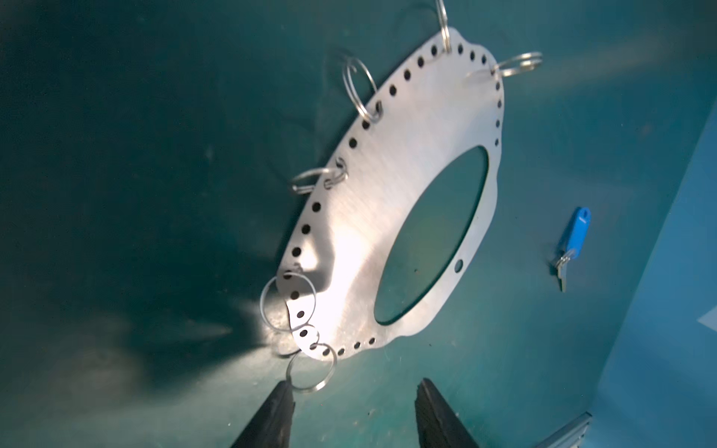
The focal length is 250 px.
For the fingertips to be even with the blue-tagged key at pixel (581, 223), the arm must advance 6 inches.
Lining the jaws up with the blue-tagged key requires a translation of 9 inches right and 0 inches up.
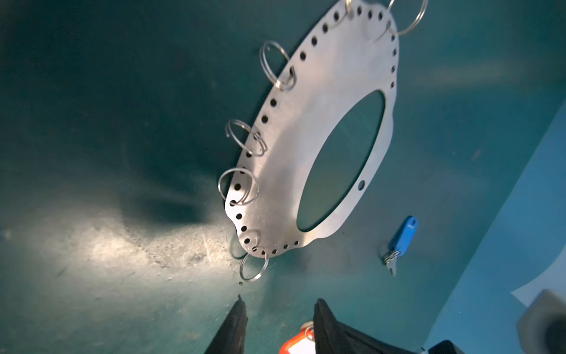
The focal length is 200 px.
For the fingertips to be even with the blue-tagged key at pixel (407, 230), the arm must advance 5 inches.
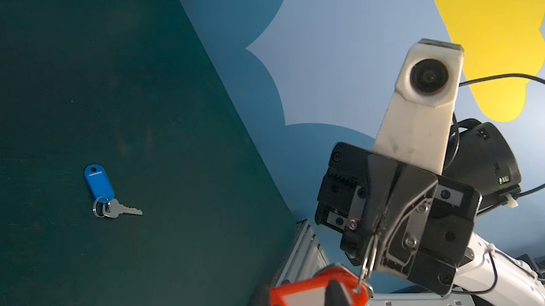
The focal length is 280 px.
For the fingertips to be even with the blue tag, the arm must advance 9 inches.
